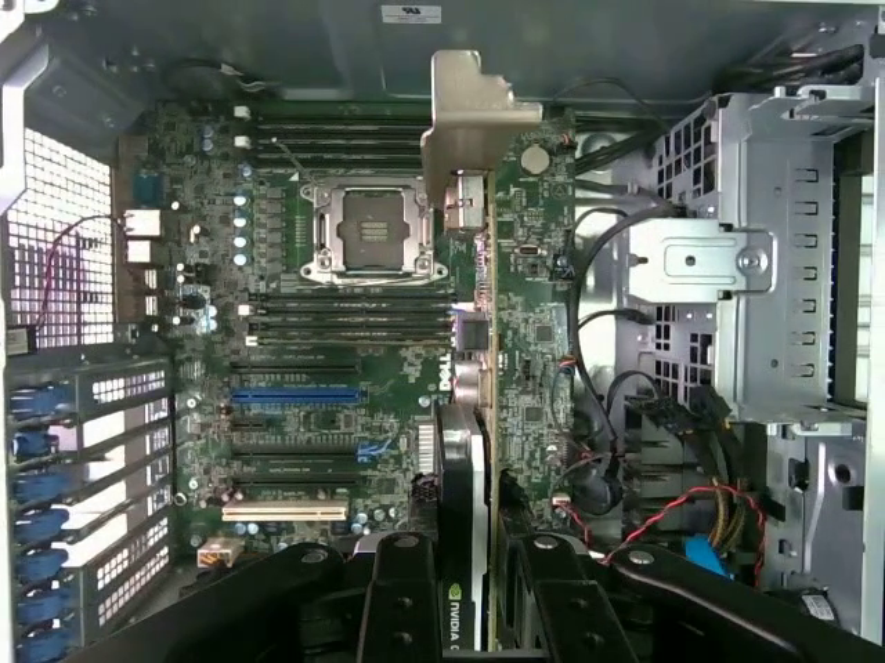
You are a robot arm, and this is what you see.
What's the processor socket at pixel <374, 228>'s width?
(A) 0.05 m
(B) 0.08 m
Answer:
B
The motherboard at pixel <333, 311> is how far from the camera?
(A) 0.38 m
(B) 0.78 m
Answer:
A
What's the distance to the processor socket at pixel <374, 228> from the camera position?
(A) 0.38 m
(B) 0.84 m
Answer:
A
